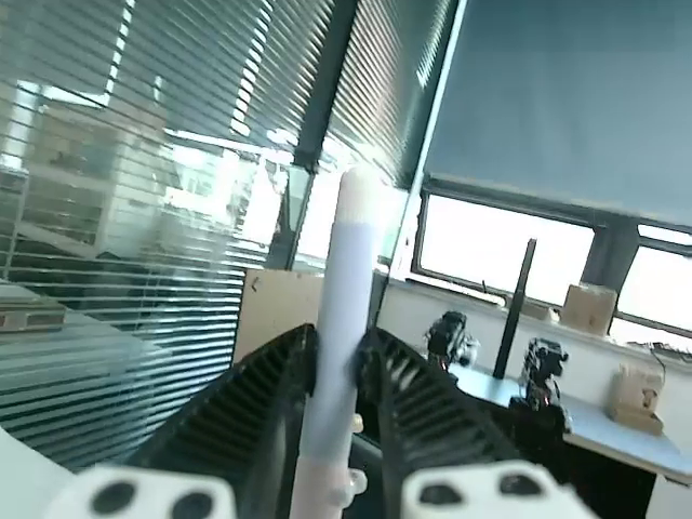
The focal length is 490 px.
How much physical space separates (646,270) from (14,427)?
195.4cm

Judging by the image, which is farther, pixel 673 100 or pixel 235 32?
pixel 673 100

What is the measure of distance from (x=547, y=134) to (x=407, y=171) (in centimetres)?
58.5

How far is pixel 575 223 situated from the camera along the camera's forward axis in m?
1.95

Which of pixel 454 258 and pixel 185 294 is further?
pixel 454 258

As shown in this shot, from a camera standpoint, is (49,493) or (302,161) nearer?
(49,493)

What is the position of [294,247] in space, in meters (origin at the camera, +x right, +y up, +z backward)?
(-0.172, 0.034, -1.288)

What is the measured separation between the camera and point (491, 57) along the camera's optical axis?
201.2 cm

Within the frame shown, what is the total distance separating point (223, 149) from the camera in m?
0.99

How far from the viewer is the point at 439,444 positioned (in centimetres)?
8.6

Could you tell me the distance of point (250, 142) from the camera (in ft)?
3.45

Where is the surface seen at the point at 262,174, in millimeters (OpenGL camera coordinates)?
(-221, 194, -1107)

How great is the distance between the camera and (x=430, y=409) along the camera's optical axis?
9.6cm

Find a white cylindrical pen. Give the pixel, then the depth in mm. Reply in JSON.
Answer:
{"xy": [341, 303], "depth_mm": 131}

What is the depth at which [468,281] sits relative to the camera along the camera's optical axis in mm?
2096

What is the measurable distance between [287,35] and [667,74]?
145.7cm

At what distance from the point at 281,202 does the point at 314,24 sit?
429mm

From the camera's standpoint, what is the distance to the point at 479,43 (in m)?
2.04
